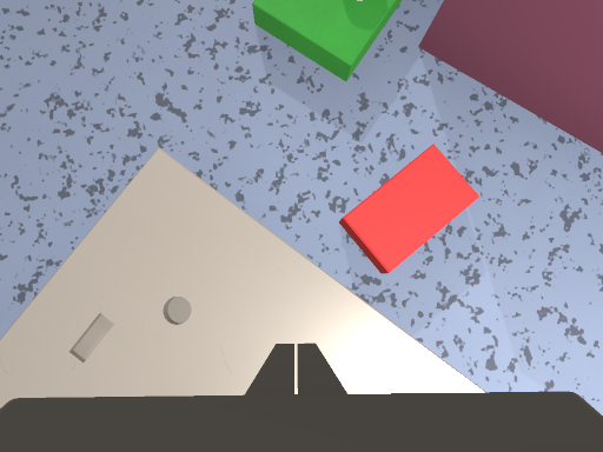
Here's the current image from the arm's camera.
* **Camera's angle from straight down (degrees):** 7
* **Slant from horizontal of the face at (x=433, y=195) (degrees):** 0
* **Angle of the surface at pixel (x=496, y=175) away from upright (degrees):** 90
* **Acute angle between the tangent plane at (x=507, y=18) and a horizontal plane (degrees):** 90
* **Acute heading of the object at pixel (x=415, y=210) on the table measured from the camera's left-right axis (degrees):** 39
